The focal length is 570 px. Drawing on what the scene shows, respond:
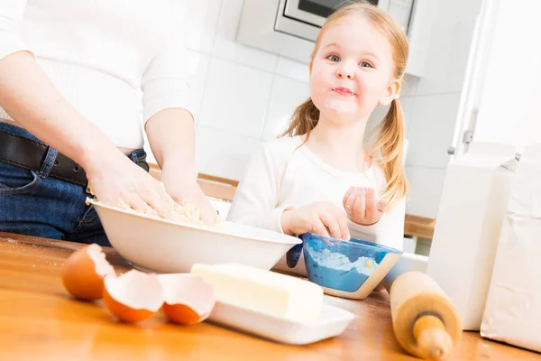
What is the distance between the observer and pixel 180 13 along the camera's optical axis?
1324 mm

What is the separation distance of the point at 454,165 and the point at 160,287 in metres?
0.50

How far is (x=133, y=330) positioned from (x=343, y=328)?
211mm

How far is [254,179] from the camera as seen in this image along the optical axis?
53.9 inches

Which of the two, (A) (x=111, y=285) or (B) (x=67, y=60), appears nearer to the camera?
(A) (x=111, y=285)

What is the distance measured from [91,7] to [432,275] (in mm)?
828

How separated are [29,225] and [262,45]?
1955 mm

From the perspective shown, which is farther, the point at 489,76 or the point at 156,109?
the point at 489,76

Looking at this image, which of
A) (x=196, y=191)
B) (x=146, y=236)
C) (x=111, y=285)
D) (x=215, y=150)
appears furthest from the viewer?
(x=215, y=150)

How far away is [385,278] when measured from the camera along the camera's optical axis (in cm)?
99

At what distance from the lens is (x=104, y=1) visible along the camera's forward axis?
115cm

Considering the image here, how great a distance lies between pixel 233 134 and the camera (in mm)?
2857

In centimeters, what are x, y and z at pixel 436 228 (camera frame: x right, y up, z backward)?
(23, -7, -80)

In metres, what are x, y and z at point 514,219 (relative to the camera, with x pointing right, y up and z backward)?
(0.30, -0.05, -0.70)

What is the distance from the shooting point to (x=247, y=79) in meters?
2.88

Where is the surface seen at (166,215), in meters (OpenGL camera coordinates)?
(-0.13, -0.04, -0.74)

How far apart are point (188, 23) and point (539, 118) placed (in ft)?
5.24

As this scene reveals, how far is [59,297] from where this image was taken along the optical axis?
50cm

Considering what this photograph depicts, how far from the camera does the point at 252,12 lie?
273 centimetres

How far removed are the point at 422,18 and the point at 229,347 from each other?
8.91 ft

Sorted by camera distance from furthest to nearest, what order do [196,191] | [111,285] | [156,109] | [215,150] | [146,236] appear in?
[215,150] > [156,109] > [196,191] > [146,236] > [111,285]

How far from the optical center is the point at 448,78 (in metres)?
2.73

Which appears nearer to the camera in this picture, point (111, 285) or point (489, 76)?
point (111, 285)
